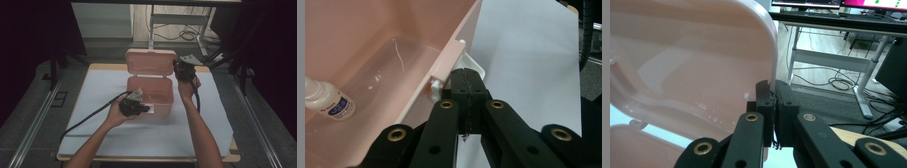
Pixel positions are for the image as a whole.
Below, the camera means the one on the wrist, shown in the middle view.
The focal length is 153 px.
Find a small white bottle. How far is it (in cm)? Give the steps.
Pixel: (327, 103)
Endpoints: (320, 113), (333, 86)
Size in the image = √((333 - 320)² + (113 - 86)²) = 30 px
Real size ≈ 3.0 cm
Distance from the camera = focal length · real size / size in the image = 153 · 3.0 / 30 = 15.3 cm
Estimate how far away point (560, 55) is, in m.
0.275
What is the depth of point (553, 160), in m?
0.046
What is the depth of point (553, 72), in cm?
25.4
